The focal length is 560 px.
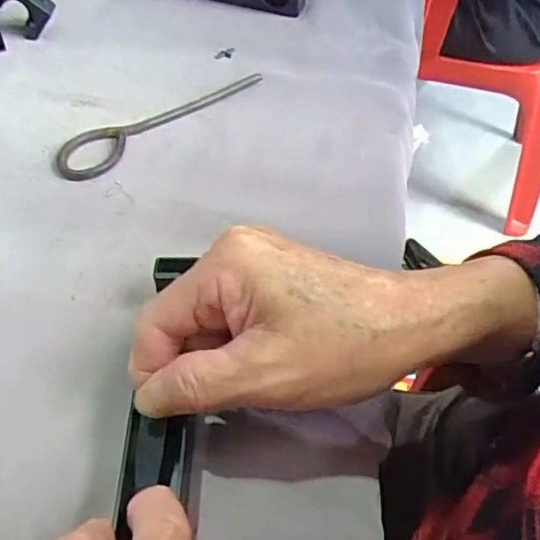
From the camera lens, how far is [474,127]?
4.449 feet

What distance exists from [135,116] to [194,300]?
0.852 ft

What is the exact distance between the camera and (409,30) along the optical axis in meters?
0.548

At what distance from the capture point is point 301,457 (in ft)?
0.797

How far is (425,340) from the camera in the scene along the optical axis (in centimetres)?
20.4

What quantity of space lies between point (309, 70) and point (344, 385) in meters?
0.338

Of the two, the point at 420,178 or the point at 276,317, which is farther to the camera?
the point at 420,178

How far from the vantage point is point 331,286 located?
20.4cm

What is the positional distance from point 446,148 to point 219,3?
908 mm

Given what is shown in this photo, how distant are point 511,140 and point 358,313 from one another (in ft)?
4.257

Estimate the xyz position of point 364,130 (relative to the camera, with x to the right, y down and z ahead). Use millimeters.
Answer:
(70, -103, 415)

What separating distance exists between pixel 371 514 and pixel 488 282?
4.25 inches

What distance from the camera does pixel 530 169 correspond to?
108.2 cm

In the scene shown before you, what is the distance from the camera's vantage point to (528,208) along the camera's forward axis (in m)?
1.129

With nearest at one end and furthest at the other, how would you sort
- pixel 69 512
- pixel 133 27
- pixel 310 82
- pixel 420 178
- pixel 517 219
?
pixel 69 512
pixel 310 82
pixel 133 27
pixel 517 219
pixel 420 178

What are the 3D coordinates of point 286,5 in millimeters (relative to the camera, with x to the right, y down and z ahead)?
(15, -251, 531)

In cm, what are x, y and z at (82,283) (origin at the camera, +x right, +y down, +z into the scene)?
(-10.4, 0.8, 30.9)

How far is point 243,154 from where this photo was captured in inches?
15.47

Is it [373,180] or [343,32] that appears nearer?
[373,180]

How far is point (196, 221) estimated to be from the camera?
13.41 inches

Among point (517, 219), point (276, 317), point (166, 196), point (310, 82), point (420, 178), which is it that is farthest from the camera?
point (420, 178)

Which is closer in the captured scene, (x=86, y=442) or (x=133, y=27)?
(x=86, y=442)

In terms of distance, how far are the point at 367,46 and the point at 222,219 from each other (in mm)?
254
